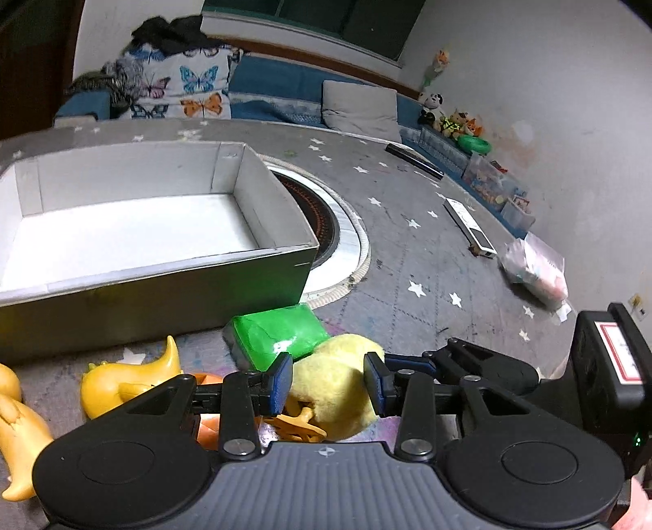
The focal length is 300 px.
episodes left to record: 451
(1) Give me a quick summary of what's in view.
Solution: A black robot gripper hovers over a grey star-patterned surface holding an open box, yellow toys and a green packet, with a blue couch with cushions and soft toys behind.
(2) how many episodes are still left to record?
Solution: There are 451 episodes left to record.
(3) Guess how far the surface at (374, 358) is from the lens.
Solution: I'd estimate 5.4 inches.
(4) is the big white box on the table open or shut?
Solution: Open
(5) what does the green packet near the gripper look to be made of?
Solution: Shiny plastic wrap
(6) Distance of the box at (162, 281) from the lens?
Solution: It's about 6.1 inches away.
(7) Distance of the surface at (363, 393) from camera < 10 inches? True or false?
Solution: true
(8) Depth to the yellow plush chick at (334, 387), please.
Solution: Maybe 5.8 inches.
